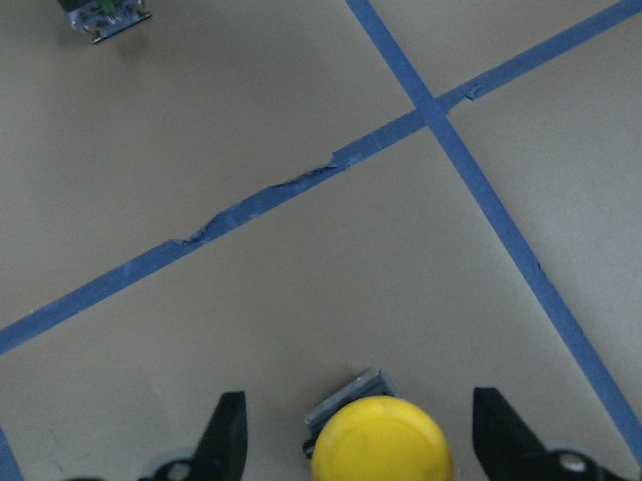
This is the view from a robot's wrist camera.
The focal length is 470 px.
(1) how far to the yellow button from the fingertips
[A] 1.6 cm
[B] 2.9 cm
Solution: B
